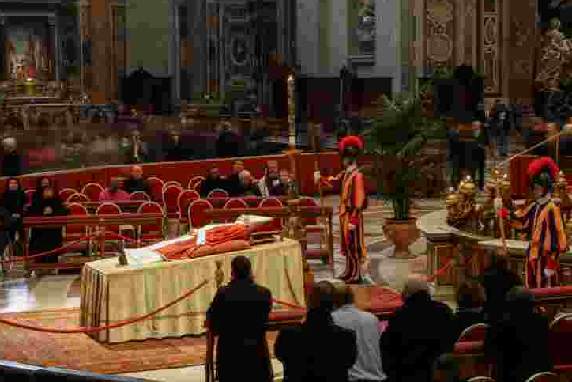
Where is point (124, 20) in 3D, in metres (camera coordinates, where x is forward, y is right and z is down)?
(41.11, -5.31, -5.58)

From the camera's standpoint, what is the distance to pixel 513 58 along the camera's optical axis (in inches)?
1216

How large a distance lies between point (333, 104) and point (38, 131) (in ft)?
45.4

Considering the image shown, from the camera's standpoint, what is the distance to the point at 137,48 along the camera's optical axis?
40893 mm

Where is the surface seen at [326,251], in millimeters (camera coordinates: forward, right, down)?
(16083, 524, 773)

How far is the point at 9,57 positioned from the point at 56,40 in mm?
1662

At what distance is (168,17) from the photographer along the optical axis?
41.0 m

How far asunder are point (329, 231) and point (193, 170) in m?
7.58

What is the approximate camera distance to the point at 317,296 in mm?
7113

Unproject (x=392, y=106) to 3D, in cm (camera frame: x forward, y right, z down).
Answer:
(1750, 149, -119)

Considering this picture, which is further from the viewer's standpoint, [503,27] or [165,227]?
[503,27]

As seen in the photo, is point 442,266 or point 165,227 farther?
point 165,227

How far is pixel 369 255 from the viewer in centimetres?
1707

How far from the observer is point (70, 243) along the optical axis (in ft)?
50.5

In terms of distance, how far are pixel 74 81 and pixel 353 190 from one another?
28.8 m

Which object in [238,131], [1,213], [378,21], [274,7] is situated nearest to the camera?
[1,213]

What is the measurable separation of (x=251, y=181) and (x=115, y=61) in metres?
24.0

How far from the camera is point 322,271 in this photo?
52.0ft

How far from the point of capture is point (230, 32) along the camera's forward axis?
42.7 meters

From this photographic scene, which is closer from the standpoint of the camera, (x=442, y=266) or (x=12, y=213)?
(x=442, y=266)

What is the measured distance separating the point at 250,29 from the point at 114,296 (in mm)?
31448

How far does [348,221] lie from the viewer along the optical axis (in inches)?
573

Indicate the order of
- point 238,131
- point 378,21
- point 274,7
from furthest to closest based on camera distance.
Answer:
point 274,7 > point 378,21 > point 238,131
